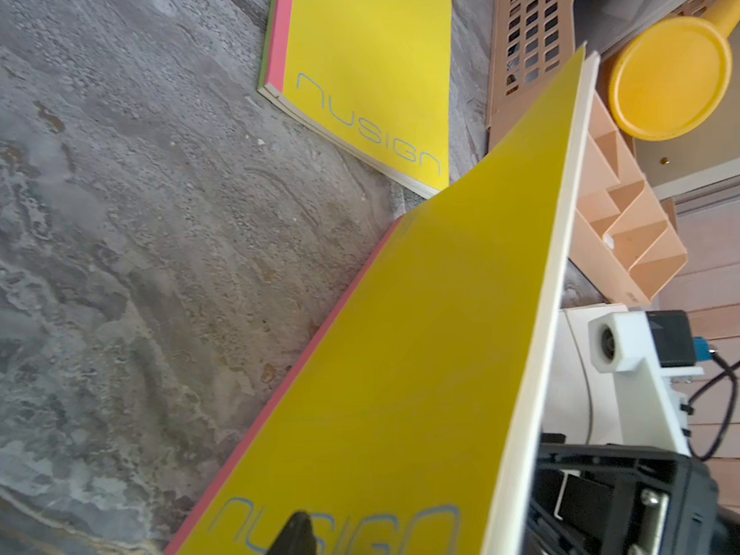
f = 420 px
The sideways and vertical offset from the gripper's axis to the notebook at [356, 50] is 29 mm to the left and 93 mm up.
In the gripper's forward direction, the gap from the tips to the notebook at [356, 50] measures 249 mm.
